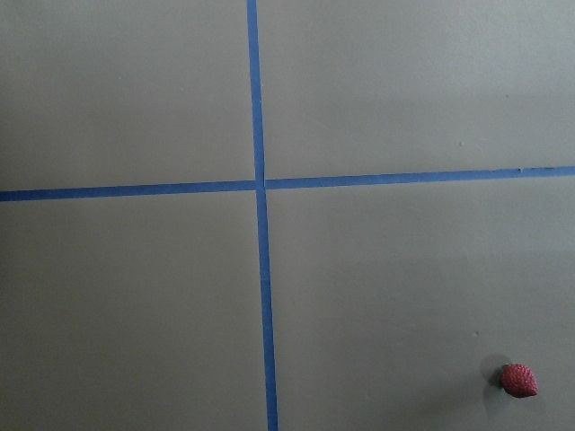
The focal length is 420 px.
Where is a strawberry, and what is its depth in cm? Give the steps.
Pixel: (517, 381)
Edge pixels: (518, 364), (518, 397)
Size in pixels = 397 − 364 = 33 px
True size ≈ 3.0 cm
Distance = focal length × true size ÷ size in pixels = 420 × 3.0 ÷ 33 = 38.2 cm
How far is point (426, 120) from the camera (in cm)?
42.5
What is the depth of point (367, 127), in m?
0.42
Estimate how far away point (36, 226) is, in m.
0.40
